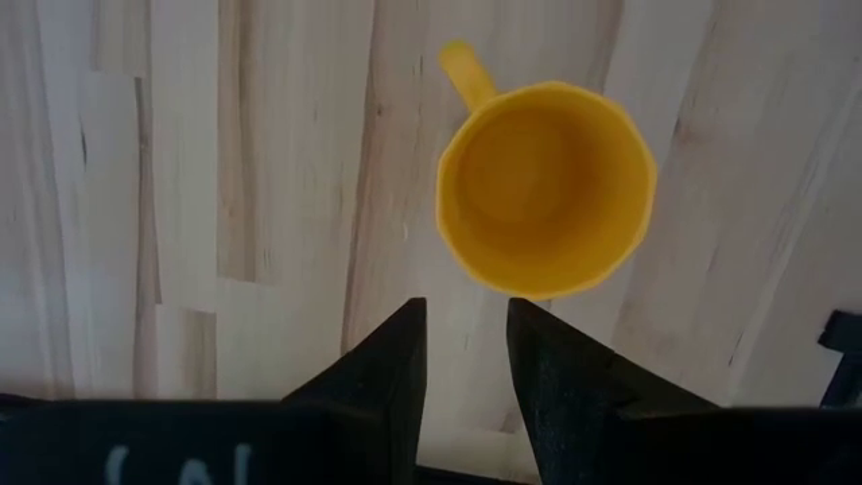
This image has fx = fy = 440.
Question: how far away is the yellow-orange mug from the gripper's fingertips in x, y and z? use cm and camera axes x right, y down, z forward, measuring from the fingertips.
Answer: [5.8, -6.2, 15.4]

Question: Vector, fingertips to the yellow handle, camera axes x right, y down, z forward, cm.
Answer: [0.1, -9.7, 7.4]

